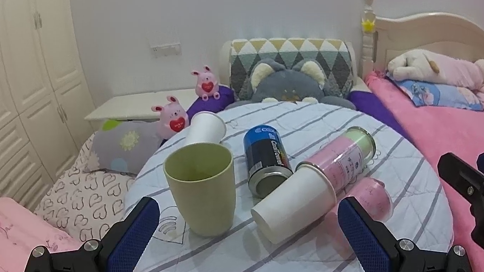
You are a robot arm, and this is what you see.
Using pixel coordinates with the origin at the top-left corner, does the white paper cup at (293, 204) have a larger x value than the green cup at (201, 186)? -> yes
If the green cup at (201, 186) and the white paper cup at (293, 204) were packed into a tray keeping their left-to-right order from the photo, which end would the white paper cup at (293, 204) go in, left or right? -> right
